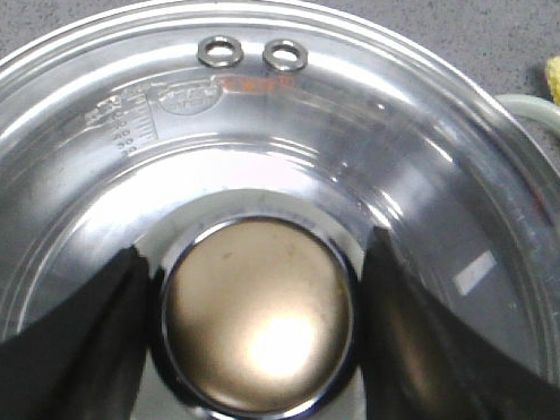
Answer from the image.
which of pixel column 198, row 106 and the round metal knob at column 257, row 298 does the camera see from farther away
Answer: Pixel column 198, row 106.
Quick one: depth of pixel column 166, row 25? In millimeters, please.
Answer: Around 198 millimeters.
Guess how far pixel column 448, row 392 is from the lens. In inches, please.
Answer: Around 3.2 inches.
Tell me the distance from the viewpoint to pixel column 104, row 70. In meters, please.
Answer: Around 0.197 meters.
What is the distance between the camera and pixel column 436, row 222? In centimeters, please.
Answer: Around 22.1 centimeters.
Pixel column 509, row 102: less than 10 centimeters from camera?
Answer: No.
